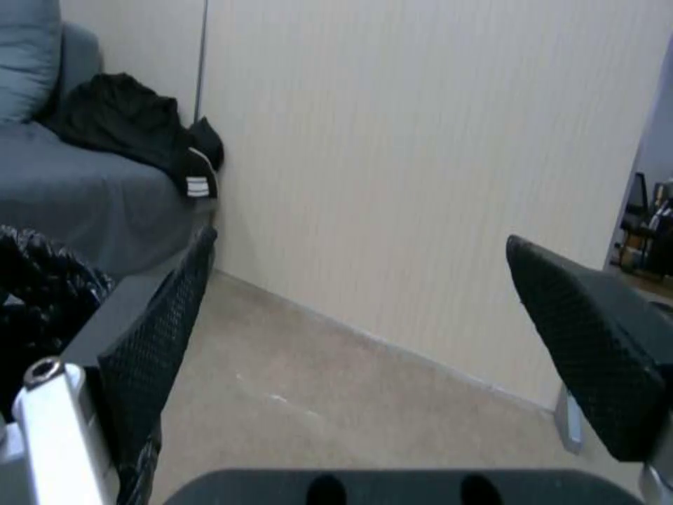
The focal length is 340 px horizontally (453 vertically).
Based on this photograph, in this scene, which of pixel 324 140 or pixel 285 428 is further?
pixel 324 140

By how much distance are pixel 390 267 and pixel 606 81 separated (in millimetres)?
667

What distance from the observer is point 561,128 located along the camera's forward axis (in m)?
0.896

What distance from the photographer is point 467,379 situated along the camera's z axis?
1.035 m

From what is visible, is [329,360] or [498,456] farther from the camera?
[329,360]

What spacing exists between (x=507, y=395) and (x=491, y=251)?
12.94 inches

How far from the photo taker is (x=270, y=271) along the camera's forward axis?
3.910 feet

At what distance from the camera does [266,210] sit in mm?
1167

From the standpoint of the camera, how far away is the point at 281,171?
113.4cm

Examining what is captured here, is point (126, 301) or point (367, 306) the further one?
point (367, 306)

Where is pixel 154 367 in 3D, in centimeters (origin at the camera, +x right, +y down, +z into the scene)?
(-4.4, 2.1, 8.1)

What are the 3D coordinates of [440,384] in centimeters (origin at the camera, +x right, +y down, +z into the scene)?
(29.5, 28.1, 97.8)

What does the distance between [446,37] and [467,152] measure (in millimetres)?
246

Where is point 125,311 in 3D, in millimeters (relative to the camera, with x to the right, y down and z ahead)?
(-51, 11, 81)

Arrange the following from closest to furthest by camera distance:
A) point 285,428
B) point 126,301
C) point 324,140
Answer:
point 126,301, point 285,428, point 324,140

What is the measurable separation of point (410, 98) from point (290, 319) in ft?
2.042

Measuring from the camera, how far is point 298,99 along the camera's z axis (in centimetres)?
108.8

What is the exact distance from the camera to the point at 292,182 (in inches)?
44.39

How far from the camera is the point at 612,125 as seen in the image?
0.864 m

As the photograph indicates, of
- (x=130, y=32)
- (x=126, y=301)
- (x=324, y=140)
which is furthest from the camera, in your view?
(x=130, y=32)

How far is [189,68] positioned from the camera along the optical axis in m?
1.172

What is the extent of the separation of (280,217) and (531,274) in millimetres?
1083

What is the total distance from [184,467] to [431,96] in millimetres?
900
